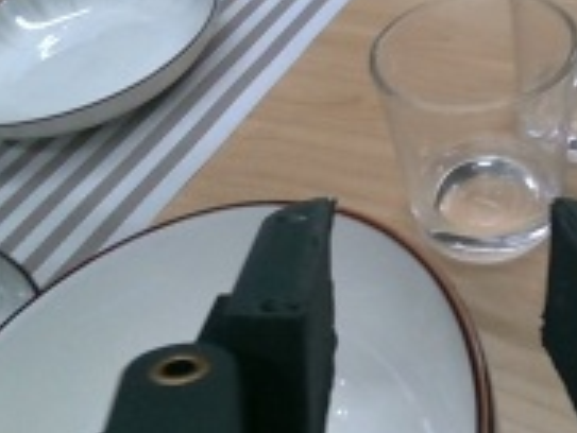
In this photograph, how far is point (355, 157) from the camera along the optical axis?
0.339 m

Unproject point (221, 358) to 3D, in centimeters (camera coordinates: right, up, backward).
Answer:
(-0.7, -1.5, -7.3)

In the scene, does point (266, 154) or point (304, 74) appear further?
point (304, 74)

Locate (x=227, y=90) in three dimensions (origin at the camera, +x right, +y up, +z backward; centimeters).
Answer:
(-3.3, 7.3, -40.8)

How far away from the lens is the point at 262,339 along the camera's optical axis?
7.5 centimetres

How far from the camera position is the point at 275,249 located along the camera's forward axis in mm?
90

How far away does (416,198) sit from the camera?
0.883ft

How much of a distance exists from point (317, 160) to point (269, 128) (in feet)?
0.136

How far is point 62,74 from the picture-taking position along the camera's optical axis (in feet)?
1.537

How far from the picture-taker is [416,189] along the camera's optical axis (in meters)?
0.263

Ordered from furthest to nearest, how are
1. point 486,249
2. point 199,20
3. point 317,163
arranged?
point 199,20 → point 317,163 → point 486,249

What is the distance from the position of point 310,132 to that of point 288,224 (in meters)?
0.268

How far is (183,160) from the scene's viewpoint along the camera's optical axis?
373 mm

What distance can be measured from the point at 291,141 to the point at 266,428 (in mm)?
289

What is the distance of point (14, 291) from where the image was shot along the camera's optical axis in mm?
286

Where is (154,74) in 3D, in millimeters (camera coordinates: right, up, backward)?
(-70, 76, -381)

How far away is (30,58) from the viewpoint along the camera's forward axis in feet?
1.592

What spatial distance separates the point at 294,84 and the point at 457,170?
6.97 inches

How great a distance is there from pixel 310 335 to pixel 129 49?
42.4cm

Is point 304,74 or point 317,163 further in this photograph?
point 304,74

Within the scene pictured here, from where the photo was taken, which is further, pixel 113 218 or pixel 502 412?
pixel 113 218

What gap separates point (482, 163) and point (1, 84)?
1.133ft

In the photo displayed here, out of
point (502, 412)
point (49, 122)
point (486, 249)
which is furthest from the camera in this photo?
point (49, 122)
